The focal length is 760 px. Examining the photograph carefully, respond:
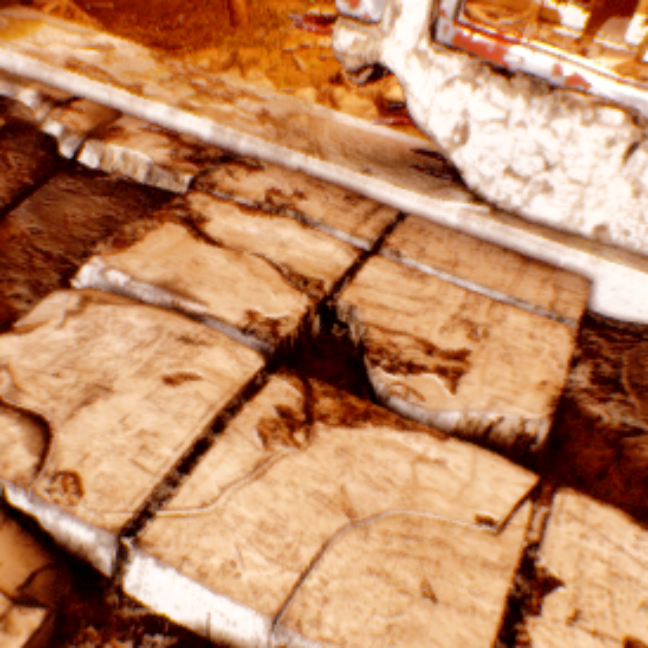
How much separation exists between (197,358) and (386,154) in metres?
1.17

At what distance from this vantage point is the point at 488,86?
209cm

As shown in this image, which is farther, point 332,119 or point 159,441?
point 332,119

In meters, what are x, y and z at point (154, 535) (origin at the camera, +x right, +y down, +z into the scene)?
(-0.26, 0.32, 1.13)

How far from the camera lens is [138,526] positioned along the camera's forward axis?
1138 millimetres

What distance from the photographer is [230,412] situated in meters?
1.36

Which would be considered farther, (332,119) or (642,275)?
(332,119)

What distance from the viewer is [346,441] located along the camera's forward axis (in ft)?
4.49

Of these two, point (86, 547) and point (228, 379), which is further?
point (228, 379)

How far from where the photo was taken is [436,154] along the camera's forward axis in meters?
2.41

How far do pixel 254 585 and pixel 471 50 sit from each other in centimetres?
161

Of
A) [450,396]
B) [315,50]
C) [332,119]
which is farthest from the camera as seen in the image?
[315,50]

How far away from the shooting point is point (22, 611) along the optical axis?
1004mm

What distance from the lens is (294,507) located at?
122 cm

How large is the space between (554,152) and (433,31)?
47 centimetres

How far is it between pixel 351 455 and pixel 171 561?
38 centimetres

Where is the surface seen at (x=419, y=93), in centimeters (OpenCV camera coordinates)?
(26, -64, 216)

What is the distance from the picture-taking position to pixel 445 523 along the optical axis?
1256 millimetres

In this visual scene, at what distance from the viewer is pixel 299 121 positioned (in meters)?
2.46

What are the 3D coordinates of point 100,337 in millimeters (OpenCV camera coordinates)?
(-442, 28, 1464)

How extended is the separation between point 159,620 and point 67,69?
194 cm

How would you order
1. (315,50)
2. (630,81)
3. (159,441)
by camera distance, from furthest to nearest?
(315,50)
(630,81)
(159,441)

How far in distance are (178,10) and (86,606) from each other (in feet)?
71.2
